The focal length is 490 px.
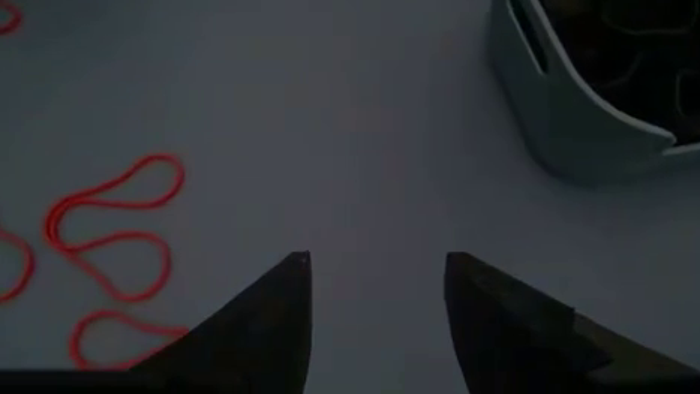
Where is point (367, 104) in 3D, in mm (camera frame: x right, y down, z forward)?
(10, -52, 276)

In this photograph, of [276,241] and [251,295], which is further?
[276,241]

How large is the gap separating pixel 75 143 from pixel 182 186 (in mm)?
70

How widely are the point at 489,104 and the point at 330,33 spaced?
0.104 meters

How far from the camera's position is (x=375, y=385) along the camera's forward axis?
21.9cm

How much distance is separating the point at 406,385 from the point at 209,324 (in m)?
0.169

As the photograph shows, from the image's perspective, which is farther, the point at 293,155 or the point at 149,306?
the point at 293,155

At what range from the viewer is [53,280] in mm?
238

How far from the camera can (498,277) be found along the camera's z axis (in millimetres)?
92

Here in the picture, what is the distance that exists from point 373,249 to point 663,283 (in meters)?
0.138

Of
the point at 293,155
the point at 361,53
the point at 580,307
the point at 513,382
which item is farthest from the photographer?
the point at 361,53

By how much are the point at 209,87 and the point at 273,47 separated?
0.046 metres

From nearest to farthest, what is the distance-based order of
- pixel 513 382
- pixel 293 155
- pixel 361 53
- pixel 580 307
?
pixel 513 382 < pixel 580 307 < pixel 293 155 < pixel 361 53

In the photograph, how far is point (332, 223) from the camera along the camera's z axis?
0.248 m

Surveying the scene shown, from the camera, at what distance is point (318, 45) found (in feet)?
0.958

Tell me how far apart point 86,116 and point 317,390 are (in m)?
0.199

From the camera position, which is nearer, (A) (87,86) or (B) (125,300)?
(B) (125,300)

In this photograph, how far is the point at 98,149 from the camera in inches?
10.50

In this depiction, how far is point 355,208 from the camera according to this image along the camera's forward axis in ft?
0.825

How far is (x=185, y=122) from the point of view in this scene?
0.895ft

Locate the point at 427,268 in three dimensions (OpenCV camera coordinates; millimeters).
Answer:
(38, 35, 239)

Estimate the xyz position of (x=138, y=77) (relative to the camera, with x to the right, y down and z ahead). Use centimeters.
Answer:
(-12.6, -7.1, 28.5)

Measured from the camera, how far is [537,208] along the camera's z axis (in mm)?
250
